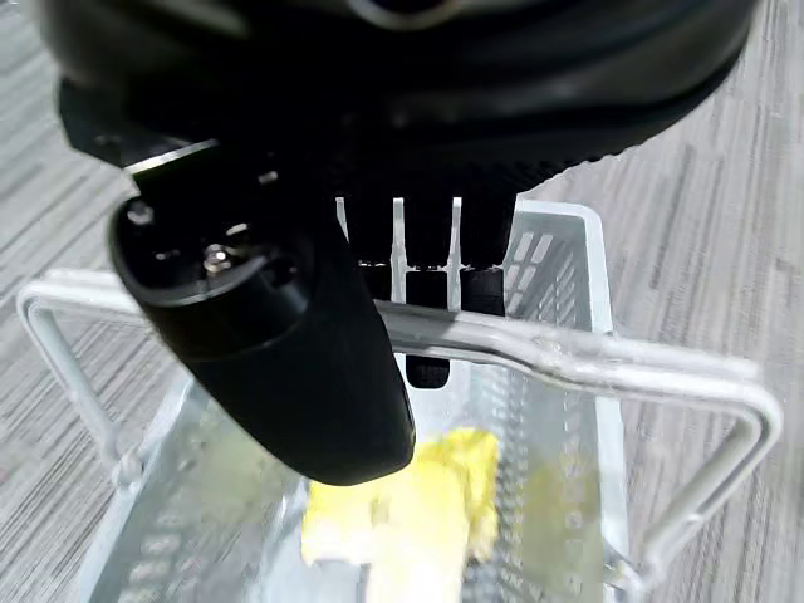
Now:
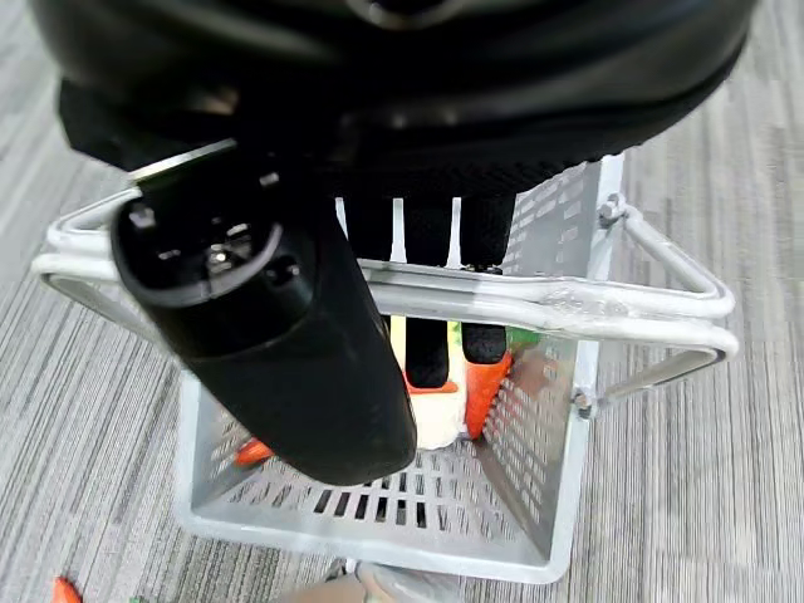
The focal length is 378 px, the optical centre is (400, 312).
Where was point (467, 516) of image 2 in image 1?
out of view
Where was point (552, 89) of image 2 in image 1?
on the gripper
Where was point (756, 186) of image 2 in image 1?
out of view
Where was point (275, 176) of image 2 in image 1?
on the gripper
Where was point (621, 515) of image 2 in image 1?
out of view
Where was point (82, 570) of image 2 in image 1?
out of view
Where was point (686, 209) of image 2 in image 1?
[794, 427]
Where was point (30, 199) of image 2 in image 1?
hidden
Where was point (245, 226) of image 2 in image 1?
on the gripper
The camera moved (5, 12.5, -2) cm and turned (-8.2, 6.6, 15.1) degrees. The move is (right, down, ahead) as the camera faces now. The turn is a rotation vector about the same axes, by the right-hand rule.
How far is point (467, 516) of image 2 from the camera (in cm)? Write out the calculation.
Same point in image 1: out of view, so can't triangulate
Depth by eye: about 33.5 cm
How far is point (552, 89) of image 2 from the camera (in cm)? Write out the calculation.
Same point in image 1: it moves with the camera, so can't triangulate
Depth by eye: about 4.6 cm
